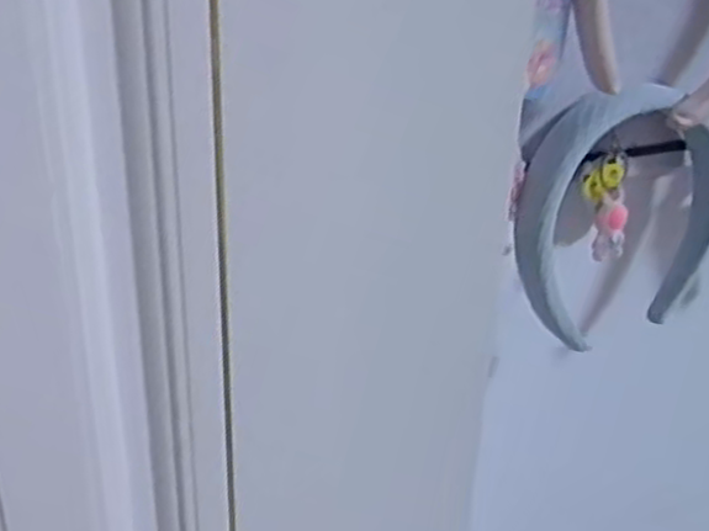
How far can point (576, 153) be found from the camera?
485mm

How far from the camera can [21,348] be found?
0.960ft

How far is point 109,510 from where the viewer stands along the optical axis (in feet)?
1.112

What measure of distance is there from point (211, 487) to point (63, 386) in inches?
3.12

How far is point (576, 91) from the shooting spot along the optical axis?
19.72 inches

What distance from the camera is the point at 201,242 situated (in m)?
0.307

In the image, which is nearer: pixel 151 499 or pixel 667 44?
pixel 151 499

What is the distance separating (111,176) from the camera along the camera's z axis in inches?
11.28

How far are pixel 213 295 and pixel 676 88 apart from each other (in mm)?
314

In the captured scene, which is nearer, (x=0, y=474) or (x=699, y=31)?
(x=0, y=474)

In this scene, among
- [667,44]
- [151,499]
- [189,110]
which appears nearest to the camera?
[189,110]

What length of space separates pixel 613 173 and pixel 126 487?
32.4 cm

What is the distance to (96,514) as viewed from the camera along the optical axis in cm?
33.7

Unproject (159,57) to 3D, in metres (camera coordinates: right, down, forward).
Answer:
(-0.057, -0.061, 0.276)

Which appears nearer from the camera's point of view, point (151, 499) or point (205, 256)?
point (205, 256)

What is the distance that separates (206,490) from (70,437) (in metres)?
0.062

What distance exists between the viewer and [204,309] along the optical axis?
0.319 m

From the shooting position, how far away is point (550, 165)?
19.34 inches

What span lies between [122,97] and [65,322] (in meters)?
0.074

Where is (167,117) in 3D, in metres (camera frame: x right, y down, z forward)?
(-0.056, -0.045, 0.284)

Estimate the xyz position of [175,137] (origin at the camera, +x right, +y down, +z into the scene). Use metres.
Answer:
(-0.055, -0.039, 0.287)

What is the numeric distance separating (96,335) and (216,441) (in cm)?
6.9

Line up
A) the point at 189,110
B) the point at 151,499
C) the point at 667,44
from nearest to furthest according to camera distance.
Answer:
the point at 189,110, the point at 151,499, the point at 667,44
